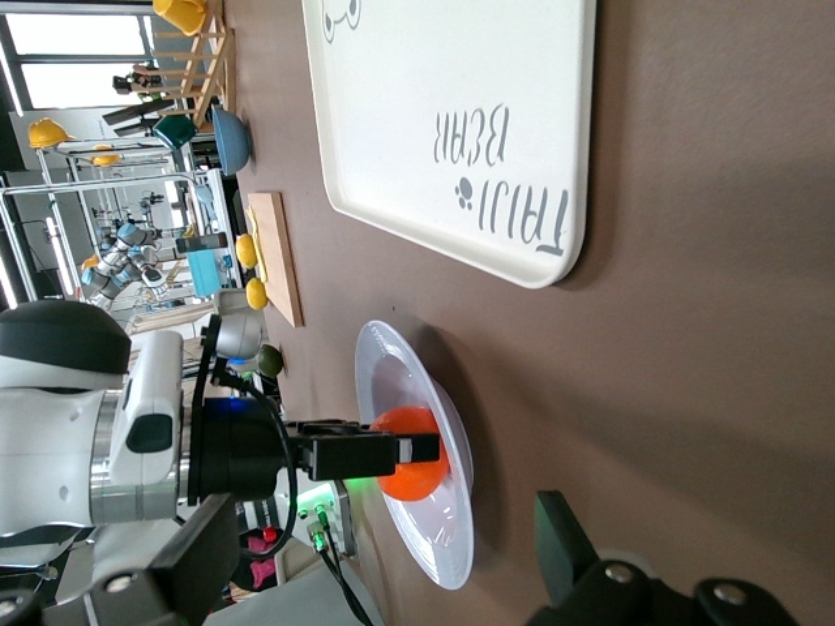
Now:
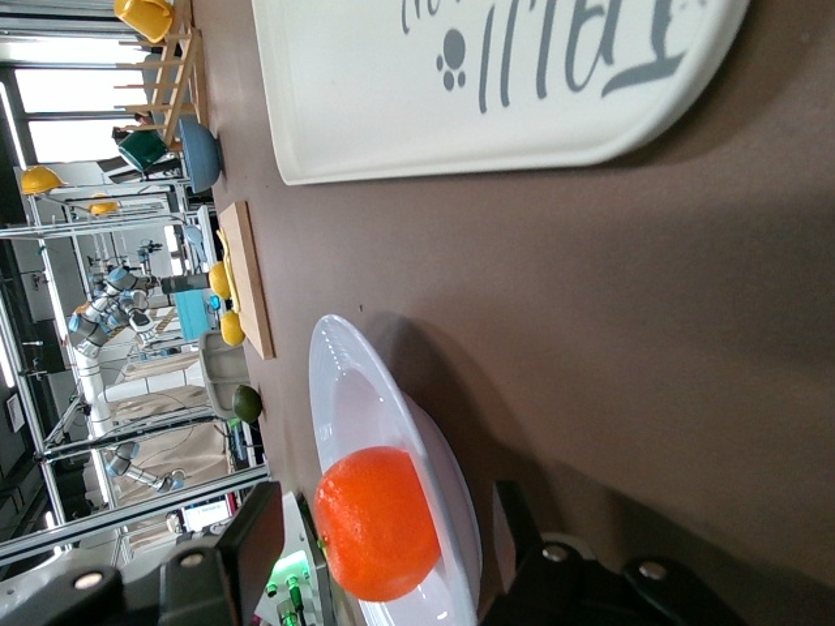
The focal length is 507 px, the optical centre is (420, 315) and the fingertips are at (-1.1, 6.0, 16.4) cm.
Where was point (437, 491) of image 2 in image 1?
[449, 432]
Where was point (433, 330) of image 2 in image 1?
[447, 335]
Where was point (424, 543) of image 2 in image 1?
[440, 463]
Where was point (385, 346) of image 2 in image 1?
[412, 338]
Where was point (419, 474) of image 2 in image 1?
[441, 423]
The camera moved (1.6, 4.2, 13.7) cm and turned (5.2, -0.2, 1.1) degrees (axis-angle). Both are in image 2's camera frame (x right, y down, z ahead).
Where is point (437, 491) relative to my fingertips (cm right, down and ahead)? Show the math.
Match in image 1: (449, 432)
Lens distortion: small, but the shift is too small to rely on once the turn is undone
Depth by eye ≈ 16.8 cm
Right of the camera = (x - centre x) * depth / focal length = (437 - 420) * 16.8 / 507 = 0.6 cm
Down from the camera = (y - centre y) * depth / focal length = (491 - 315) * 16.8 / 507 = 5.8 cm
From the fingertips = (right, down, depth) - fingertips = (0.6, 5.8, 16.8) - (-1.1, 6.0, 16.4) = (1.7, -0.2, 0.4) cm
Between the fingers? yes
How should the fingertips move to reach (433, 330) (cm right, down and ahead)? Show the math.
Match in image 1: (447, 335)
Lens distortion: small
With the camera's turn undone = (447, 335) rotated by (-5.2, 0.2, -1.1) degrees = (450, 381)
Disparity in y = 381 - 330 = 51 px
Pixels from centre = 381 - 315 = 66 px
Depth = (focal length * move down - pixels from centre * move ahead) / disparity = (507 * 4.2 - 66 * 13.7) / 51 = (2129.4 - 904.2) / 51 = 1225.2 / 51 = 24.0 cm
Right of the camera = (x - centre x) * depth / focal length = (433 - 420) * 24.0 / 507 = 0.6 cm
Down from the camera = (y - centre y) * depth / focal length = (330 - 315) * 24.0 / 507 = 0.7 cm
From the fingertips = (right, down, depth) - fingertips = (0.6, 0.7, 24.0) - (-1.1, 6.0, 16.4) = (1.7, -5.3, 7.6) cm
Between the fingers? no
